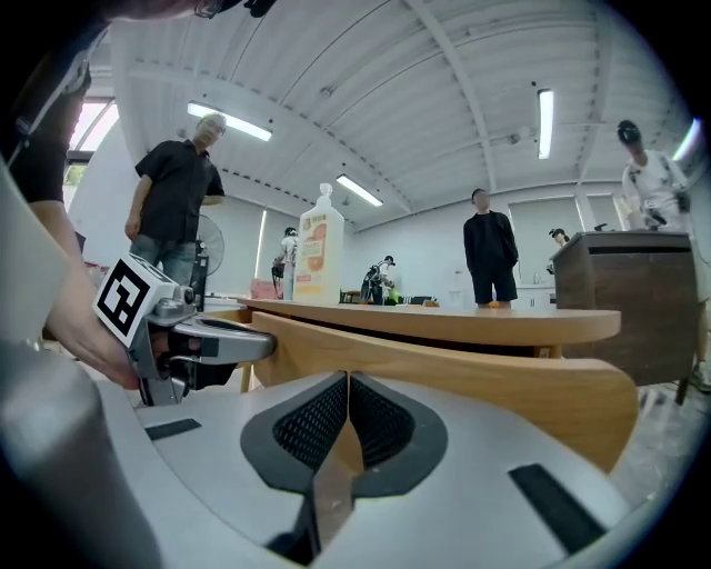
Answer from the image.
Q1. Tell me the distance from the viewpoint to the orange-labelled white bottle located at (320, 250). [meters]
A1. 0.33 m

